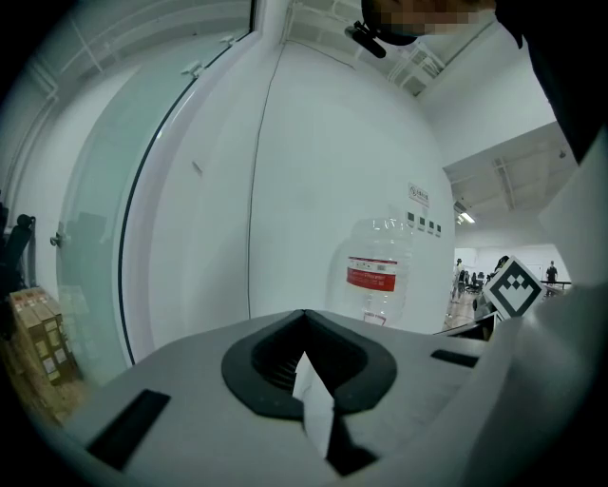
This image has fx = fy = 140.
The point at (178, 311) has a depth from the camera of 43 centimeters.
Out of the bottle at (376, 276) and the point at (404, 316), closest to the camera is the bottle at (376, 276).
In this image, the depth of the point at (424, 302) is roughly 81 centimeters.
From where the picture was taken, the point at (249, 279) is about 54 centimeters away.
Relative to the camera, the point at (211, 303) sits at a depth of 49 centimeters.
The photo places the point at (242, 131) at a depth of 56 centimeters.
